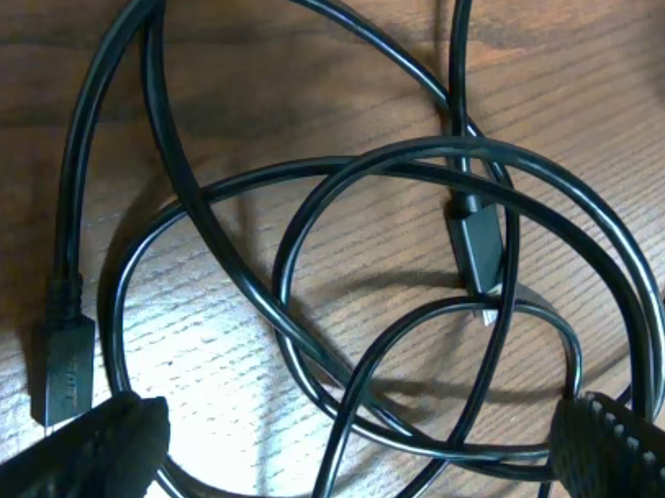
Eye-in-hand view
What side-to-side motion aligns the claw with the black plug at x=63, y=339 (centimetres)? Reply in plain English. From here, 6.1 cm to the left.
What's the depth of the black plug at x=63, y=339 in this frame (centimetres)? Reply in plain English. 10.8 cm or so.
